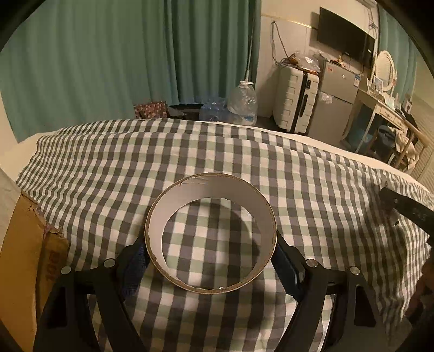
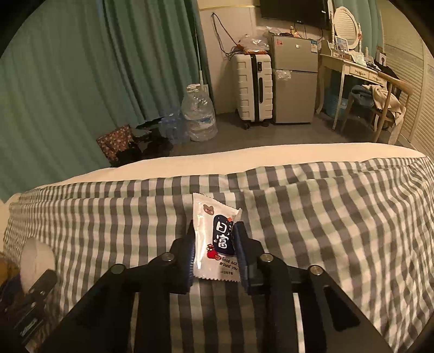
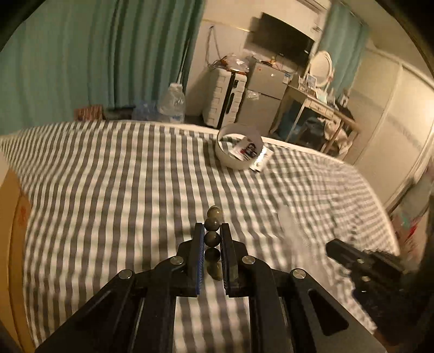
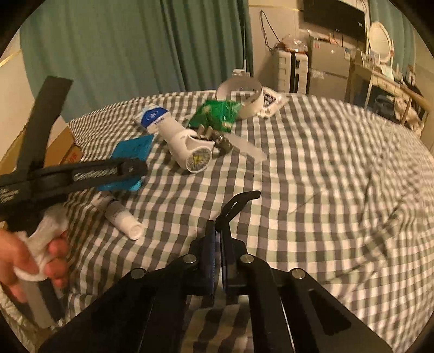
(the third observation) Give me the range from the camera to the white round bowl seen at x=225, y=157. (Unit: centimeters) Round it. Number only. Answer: 28
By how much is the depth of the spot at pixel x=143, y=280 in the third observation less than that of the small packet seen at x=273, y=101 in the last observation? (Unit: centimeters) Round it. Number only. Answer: 19
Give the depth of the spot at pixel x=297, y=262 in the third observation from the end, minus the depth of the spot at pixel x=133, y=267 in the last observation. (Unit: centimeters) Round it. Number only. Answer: -3
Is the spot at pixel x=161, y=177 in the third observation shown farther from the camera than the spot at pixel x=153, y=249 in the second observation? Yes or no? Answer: Yes.
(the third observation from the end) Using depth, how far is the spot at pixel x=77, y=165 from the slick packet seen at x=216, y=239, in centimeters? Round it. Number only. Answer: 119
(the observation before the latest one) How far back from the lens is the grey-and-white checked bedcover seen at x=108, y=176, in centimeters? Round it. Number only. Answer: 23
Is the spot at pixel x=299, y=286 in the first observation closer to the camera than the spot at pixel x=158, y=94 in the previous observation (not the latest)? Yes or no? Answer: Yes.
